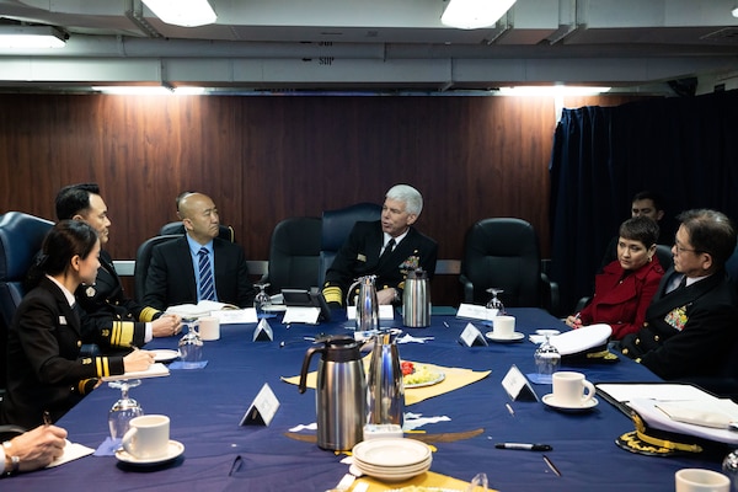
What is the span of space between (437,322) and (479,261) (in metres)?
2.17

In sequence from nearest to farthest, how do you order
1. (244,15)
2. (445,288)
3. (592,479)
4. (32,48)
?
(592,479) < (244,15) < (32,48) < (445,288)

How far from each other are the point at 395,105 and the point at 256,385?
4027 mm

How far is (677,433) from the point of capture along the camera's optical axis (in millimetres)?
1706

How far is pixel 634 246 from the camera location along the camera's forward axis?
3.75m

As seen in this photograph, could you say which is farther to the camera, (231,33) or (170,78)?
(170,78)

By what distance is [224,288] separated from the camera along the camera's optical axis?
4.54 metres

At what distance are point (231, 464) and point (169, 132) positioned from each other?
4.71 m

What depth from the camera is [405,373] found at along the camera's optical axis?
239 centimetres

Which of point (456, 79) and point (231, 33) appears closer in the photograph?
point (231, 33)

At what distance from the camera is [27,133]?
5945 millimetres

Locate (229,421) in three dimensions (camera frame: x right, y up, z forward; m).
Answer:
(-0.38, -0.48, 2.02)

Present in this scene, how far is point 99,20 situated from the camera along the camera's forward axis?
4.26m

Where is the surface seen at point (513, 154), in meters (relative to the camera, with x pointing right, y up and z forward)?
(1.20, 0.76, 6.12)

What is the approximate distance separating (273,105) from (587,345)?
4.05m

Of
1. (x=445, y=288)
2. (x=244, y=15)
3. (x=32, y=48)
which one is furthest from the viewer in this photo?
(x=445, y=288)

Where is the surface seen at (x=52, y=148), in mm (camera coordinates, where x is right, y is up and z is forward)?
(-2569, 793, 5961)

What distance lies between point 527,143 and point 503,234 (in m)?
0.95

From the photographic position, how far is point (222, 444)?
6.01 ft

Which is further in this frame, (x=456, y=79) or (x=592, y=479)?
(x=456, y=79)

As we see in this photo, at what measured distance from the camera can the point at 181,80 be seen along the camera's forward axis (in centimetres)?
545

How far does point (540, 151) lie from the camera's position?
6.12 m

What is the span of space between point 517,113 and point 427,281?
3111mm
